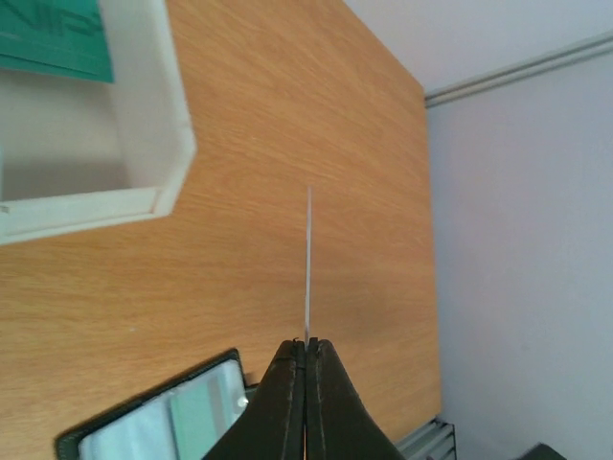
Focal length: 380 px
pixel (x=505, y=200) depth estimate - 76.0 centimeters.
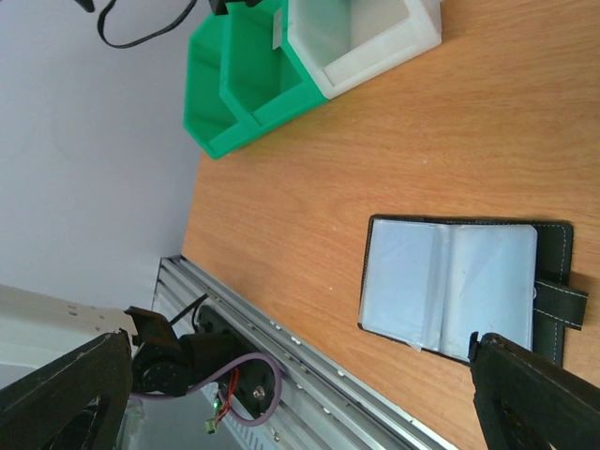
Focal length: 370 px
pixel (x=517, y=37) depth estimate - 25.8 centimeters.
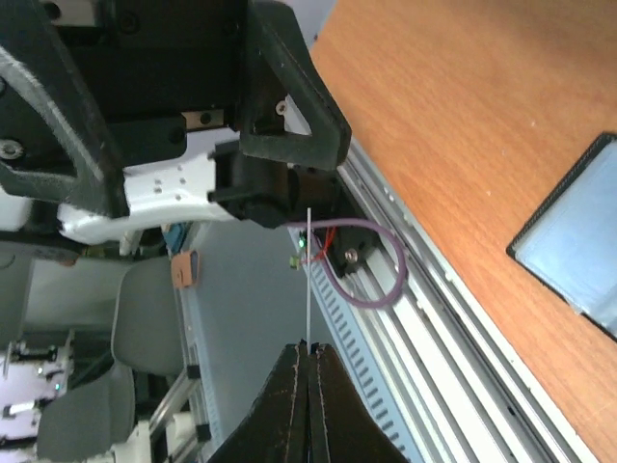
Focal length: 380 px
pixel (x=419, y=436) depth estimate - 33.2 centimeters.
